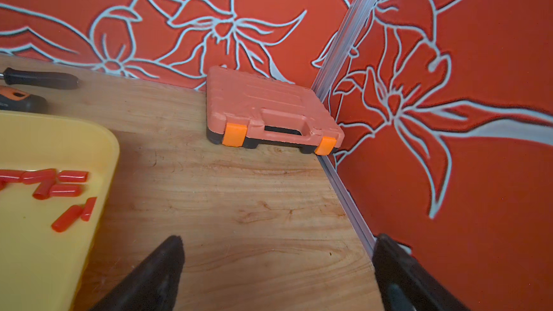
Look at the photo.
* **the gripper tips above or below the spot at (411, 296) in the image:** above
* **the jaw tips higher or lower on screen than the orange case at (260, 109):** lower
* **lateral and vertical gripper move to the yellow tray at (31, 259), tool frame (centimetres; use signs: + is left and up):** [20.6, -8.6]
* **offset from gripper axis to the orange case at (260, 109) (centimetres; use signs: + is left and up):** [3.6, -6.8]
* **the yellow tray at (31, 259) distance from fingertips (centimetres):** 22.8
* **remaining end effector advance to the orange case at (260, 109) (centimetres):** 30.6
